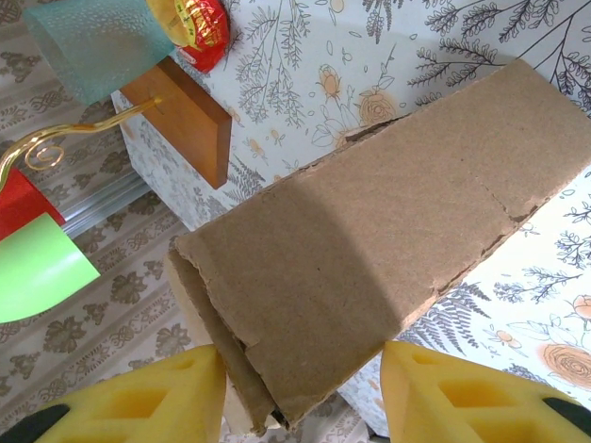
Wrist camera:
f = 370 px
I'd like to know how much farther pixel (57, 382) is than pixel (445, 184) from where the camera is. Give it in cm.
53.3 cm
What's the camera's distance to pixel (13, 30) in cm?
43.1 cm
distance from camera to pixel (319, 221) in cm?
9.8 cm
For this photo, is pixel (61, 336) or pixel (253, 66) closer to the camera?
pixel (253, 66)
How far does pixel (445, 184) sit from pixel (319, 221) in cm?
4.4 cm
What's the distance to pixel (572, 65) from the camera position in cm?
14.0 cm
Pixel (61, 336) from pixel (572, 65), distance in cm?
80.7 cm
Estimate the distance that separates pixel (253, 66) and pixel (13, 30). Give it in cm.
34.9 cm
